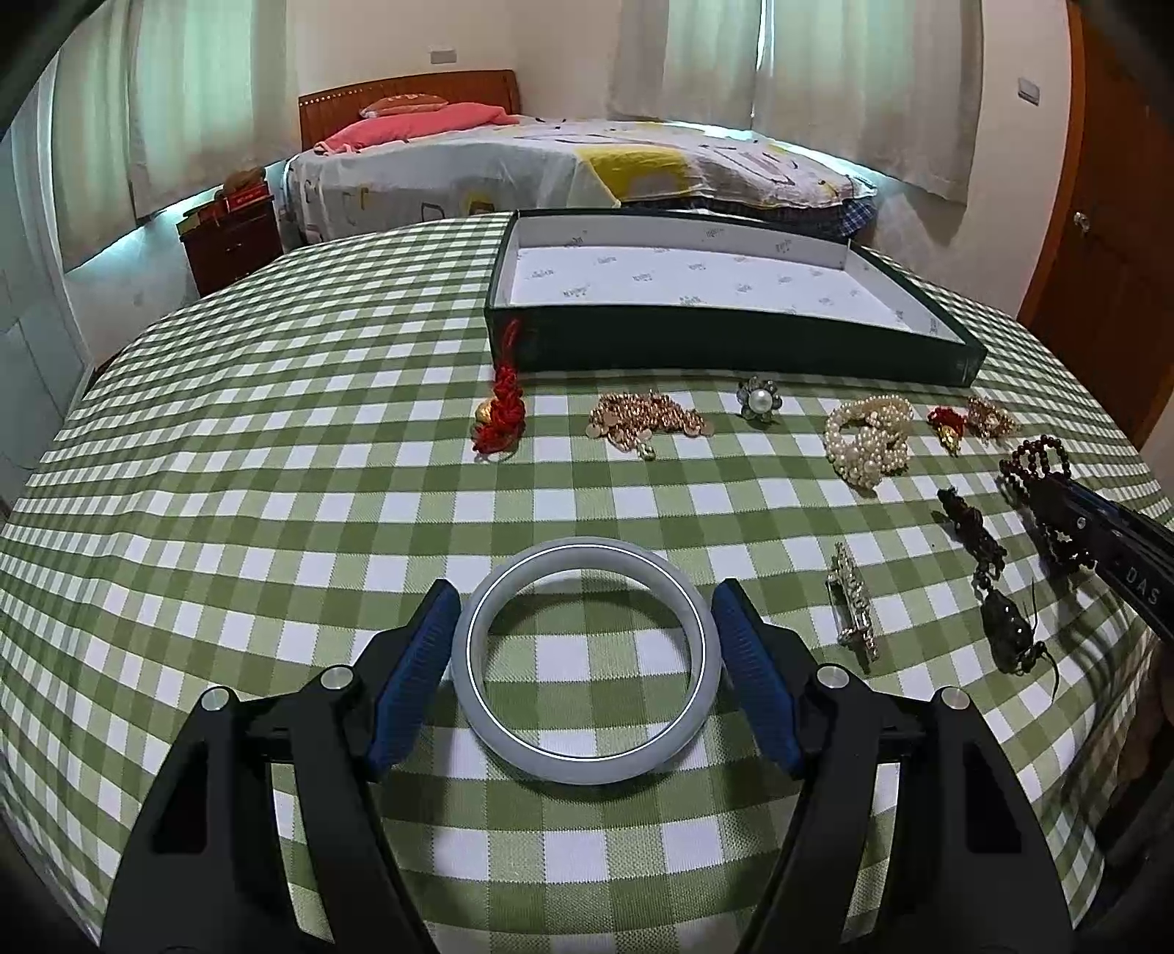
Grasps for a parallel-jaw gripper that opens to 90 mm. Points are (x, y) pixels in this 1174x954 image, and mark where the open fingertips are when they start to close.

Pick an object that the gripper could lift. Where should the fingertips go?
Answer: [[726, 420], [781, 393]]

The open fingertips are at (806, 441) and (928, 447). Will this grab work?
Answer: No

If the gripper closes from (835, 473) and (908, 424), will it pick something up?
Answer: Yes

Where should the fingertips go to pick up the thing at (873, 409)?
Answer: [[807, 392], [917, 507]]

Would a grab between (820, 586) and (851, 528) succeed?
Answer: No

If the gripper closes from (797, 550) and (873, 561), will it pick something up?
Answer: Yes

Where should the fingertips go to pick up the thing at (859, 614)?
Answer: [[804, 608], [878, 595]]

